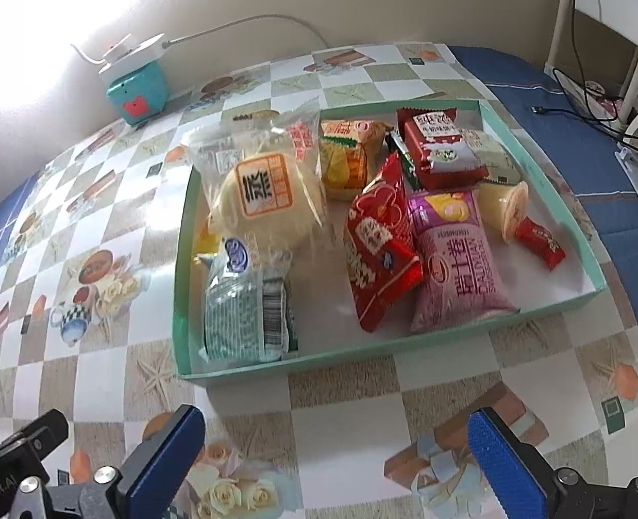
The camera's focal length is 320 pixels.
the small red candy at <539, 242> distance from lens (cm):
19.3
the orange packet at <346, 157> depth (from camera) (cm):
22.9
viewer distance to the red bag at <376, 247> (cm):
15.6
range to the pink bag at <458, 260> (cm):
16.6
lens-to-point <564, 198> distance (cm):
23.1
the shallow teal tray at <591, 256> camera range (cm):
16.7
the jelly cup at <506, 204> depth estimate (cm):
18.7
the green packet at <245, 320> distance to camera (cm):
17.3
